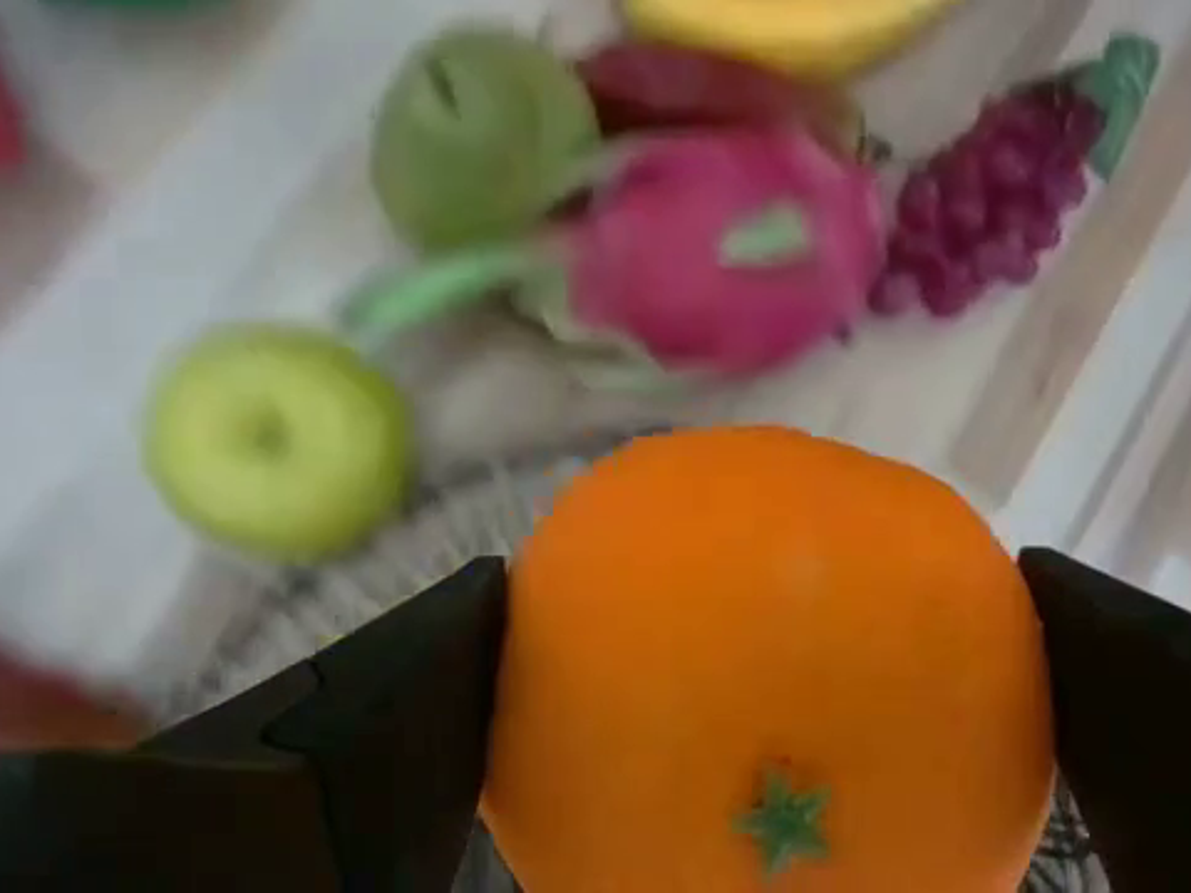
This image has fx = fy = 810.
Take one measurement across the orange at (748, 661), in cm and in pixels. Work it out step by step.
True size ≈ 6.1 cm
Edge pixels: (504, 661), (1043, 661)
Size in pixels = 1043 − 504 = 539 px
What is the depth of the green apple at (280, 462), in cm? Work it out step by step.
True size ≈ 6.9 cm
Edge pixels: (280, 326), (280, 559)
Size in pixels = 559 − 326 = 233 px
Distance from the camera = focal length × true size / size in pixels = 810 × 6.9 / 233 = 24.0 cm
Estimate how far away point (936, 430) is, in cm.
35.5
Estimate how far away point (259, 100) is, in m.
0.290
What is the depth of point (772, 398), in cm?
33.6
